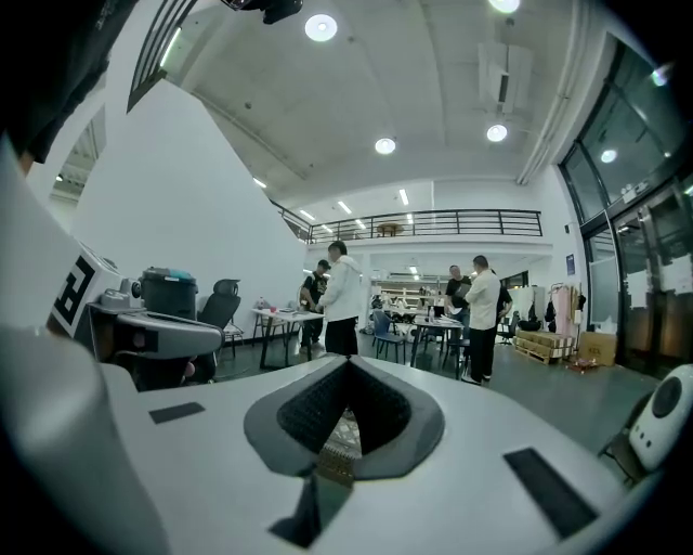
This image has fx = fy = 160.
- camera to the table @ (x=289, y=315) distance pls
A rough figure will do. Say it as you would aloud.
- one hundred sixty-two centimetres
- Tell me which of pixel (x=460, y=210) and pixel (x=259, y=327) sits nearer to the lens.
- pixel (x=259, y=327)
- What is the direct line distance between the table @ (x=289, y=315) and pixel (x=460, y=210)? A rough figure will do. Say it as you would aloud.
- four hundred eighty-two centimetres
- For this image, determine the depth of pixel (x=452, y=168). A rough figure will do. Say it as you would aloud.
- three hundred eighty-five centimetres
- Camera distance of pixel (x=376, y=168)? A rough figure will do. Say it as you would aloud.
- four hundred eighty-one centimetres
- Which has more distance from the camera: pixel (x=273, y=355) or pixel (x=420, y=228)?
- pixel (x=420, y=228)
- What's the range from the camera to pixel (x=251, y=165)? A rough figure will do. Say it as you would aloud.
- five hundred twenty-one centimetres
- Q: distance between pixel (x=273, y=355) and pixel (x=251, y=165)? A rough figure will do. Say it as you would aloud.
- six hundred ninety centimetres
